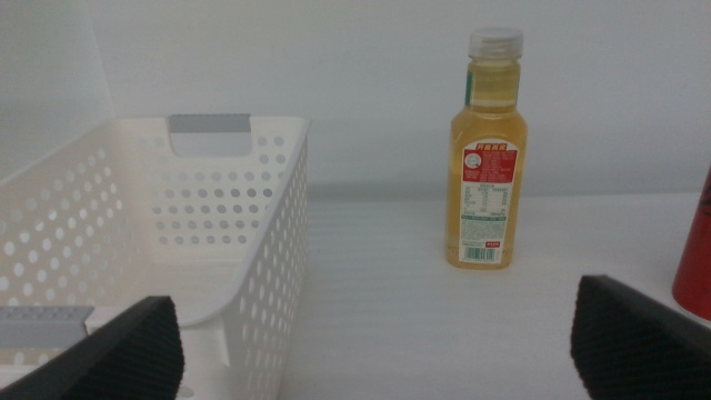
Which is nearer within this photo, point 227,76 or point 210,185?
point 210,185

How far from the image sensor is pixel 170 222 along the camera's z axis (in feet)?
1.54

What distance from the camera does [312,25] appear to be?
547 millimetres

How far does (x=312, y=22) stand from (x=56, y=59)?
292 mm

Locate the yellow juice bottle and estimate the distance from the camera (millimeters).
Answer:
(488, 156), 407 millimeters

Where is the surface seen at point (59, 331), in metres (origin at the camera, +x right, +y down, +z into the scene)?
(-0.123, 0.053, 0.207)

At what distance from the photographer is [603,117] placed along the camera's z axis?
0.61 m

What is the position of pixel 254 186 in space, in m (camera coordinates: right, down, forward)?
(-0.094, -0.016, 0.448)

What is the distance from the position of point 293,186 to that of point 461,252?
0.594 feet

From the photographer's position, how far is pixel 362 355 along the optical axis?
0.38 meters

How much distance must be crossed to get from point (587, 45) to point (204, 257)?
47.3 centimetres

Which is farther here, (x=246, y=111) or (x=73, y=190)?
(x=246, y=111)

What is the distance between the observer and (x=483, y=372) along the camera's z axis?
1.167 ft

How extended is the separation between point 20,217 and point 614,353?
35.1cm

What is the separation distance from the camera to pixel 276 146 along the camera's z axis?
0.43 metres

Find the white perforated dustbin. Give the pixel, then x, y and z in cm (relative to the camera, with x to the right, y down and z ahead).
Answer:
(272, 239), at (-5.1, 2.1, 28.9)

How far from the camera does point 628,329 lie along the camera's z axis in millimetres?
96

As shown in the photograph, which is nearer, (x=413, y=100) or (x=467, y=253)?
(x=467, y=253)

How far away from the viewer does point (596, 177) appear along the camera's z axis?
64.5 centimetres
